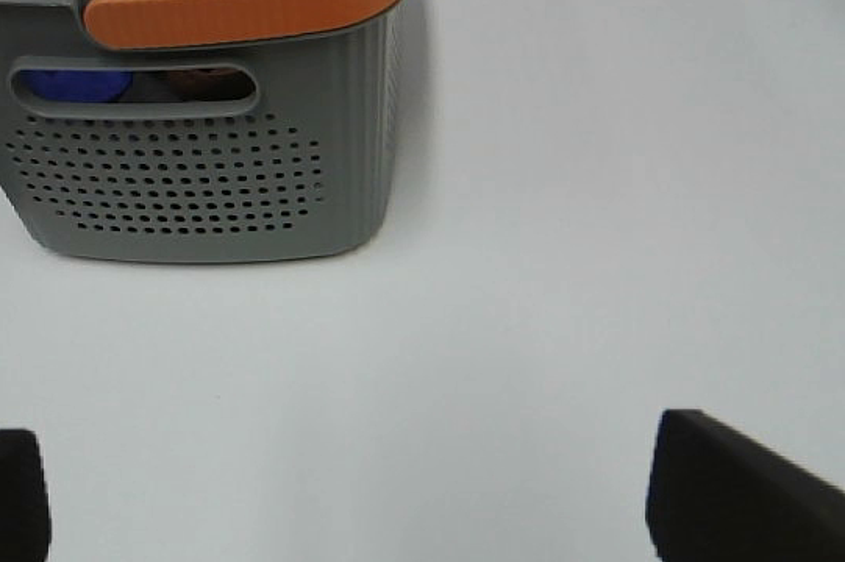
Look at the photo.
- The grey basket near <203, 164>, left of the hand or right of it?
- Left
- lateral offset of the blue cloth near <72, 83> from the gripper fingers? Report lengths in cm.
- Left by 16.1cm
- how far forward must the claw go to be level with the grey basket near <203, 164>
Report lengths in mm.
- 307mm
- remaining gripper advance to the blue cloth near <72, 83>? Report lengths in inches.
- 15.4in
